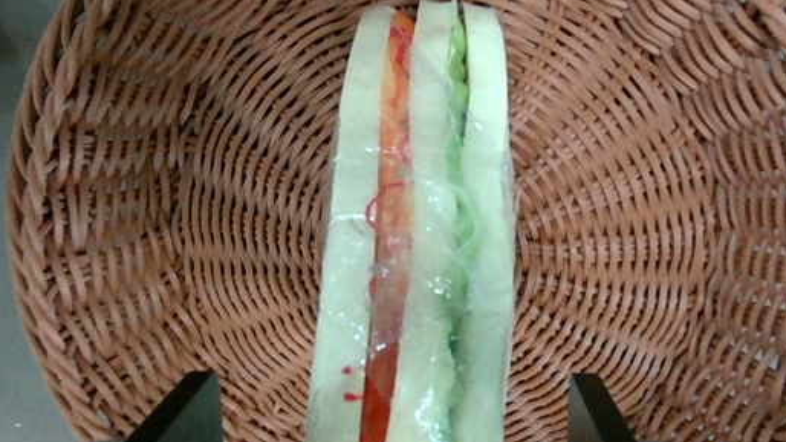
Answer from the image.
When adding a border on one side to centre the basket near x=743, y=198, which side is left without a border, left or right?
left
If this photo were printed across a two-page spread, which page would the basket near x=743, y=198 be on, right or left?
right
